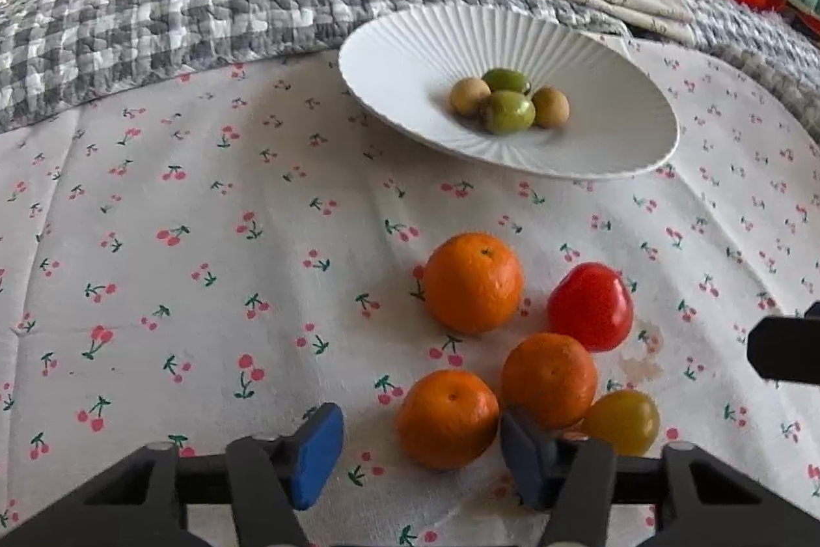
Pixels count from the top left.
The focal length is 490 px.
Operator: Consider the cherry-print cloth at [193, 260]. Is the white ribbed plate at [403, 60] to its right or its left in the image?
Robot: Right.
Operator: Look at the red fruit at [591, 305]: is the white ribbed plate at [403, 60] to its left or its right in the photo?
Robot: Left.
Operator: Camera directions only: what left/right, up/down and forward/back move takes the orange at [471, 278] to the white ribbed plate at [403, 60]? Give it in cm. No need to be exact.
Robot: 3 centimetres left, 15 centimetres up, 11 centimetres forward.
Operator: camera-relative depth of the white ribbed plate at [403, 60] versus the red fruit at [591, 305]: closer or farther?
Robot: Farther.
